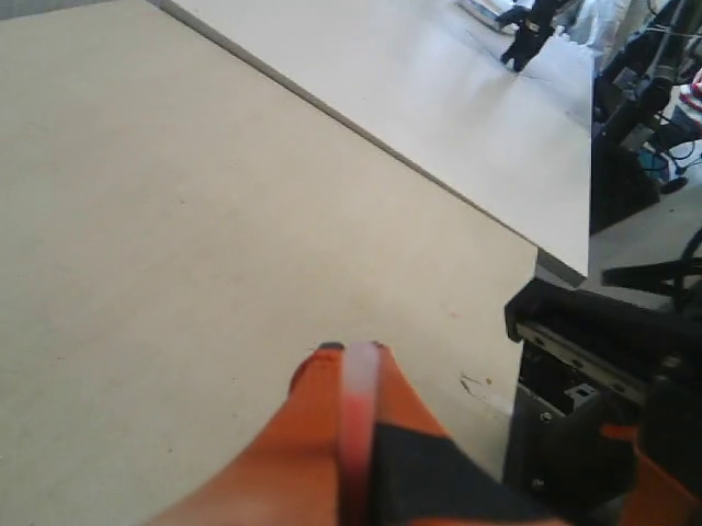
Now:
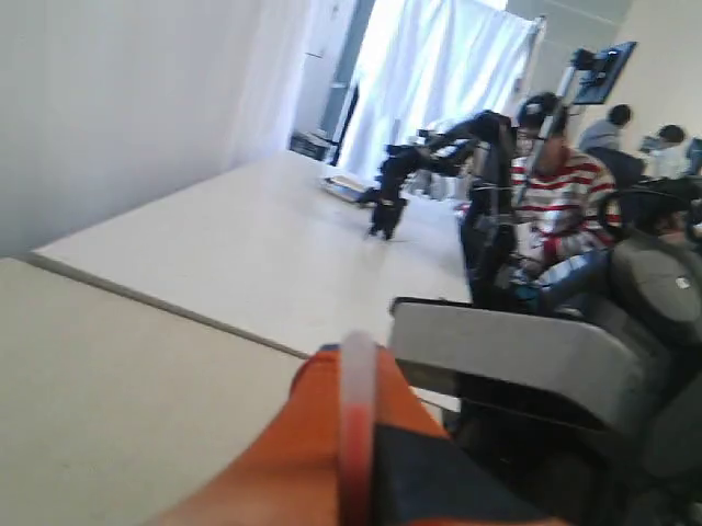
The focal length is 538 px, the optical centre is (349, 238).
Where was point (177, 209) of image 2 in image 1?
out of view
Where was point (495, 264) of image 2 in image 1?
[629, 123]
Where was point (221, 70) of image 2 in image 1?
out of view
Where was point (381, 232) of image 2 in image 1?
[511, 62]
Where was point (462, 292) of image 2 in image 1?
[584, 145]
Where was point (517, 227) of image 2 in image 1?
[673, 87]
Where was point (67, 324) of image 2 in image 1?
[191, 75]
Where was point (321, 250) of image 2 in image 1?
[445, 66]
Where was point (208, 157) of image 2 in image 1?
out of view
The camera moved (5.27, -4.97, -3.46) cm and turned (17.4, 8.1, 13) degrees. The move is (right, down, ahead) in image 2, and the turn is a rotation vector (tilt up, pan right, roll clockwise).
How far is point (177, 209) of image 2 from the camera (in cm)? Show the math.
Same point in image 1: out of view, so can't triangulate
Depth ≈ 118.8 cm
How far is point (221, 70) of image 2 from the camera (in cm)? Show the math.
Same point in image 1: out of view, so can't triangulate
Depth ≈ 140.7 cm
